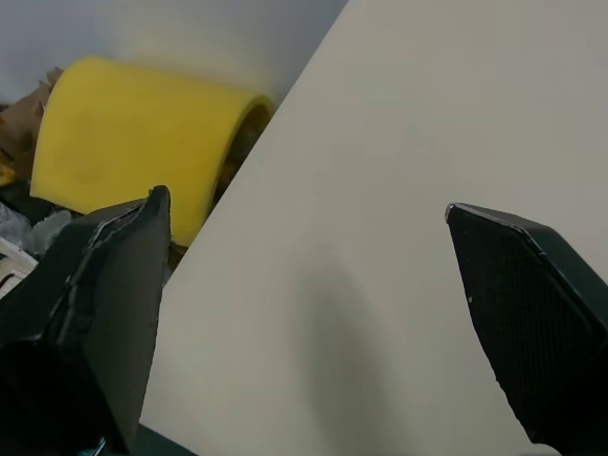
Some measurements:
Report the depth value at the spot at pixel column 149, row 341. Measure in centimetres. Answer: 7.7cm.
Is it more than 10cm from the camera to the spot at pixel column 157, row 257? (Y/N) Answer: N.
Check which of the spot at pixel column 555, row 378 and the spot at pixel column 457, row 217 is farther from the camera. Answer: The spot at pixel column 457, row 217.
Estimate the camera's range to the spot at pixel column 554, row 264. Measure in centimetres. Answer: 6.5cm.
